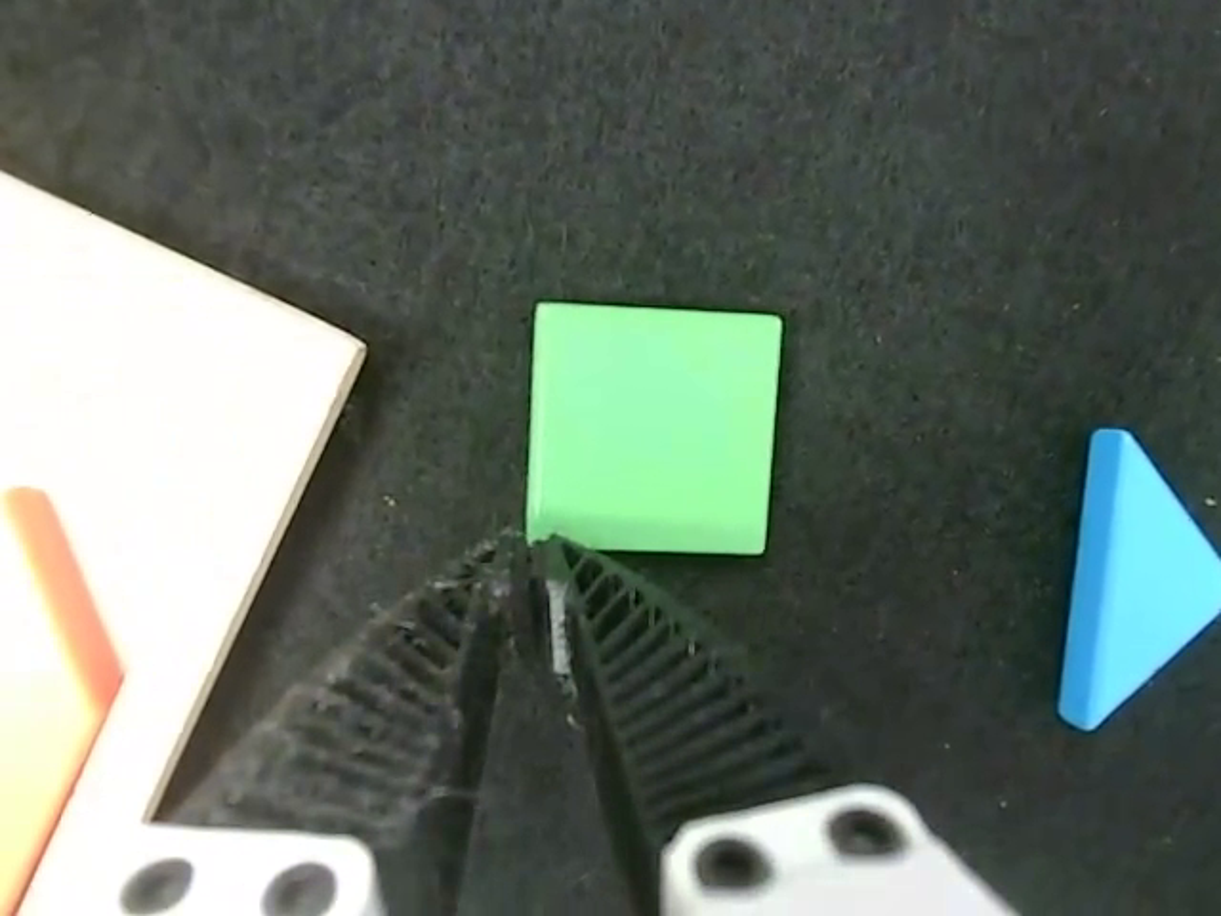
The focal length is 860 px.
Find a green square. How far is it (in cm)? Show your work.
Position in the image: (659, 428)
Edges: (529, 423), (773, 436)
Span in pixels = sqrt((773 - 529)^2 + (436 - 423)^2) = 244 px
True span: about 3.6 cm
Depth = focal length * true span / span in pixels = 860 * 3.6 / 244 = 12.7 cm
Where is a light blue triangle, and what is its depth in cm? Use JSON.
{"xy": [1120, 577], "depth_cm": 13.6}
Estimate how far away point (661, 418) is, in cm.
12.8
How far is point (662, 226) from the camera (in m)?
0.13
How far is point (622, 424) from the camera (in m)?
0.13
